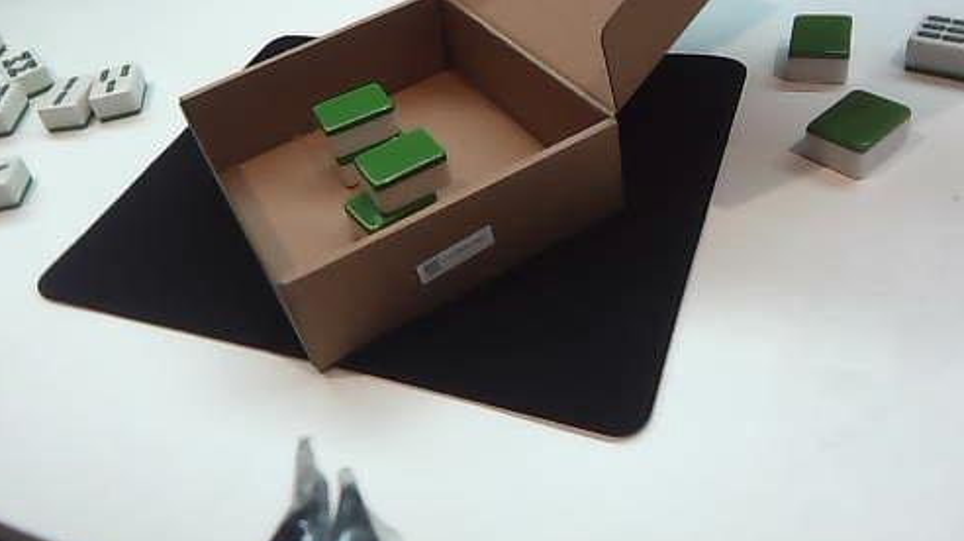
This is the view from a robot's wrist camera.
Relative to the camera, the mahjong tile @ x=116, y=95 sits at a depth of 26.2 inches.
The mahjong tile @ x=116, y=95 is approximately 1.7 inches in width.
